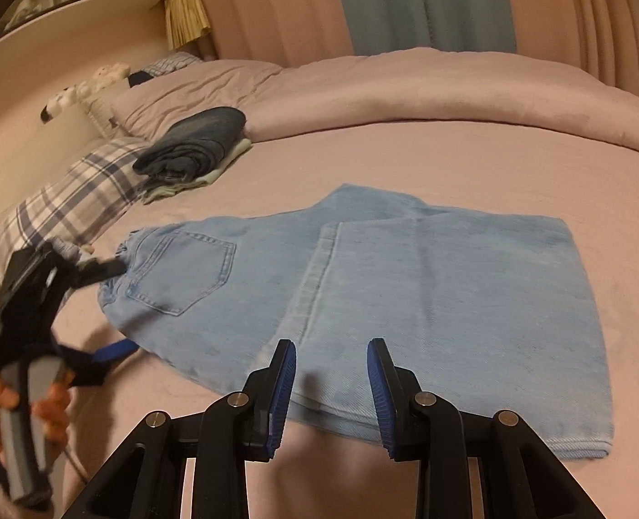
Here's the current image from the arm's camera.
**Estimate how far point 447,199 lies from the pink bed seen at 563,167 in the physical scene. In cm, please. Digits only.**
20.8

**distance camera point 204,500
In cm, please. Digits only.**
3.9

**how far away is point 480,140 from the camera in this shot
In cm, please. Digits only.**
37.4

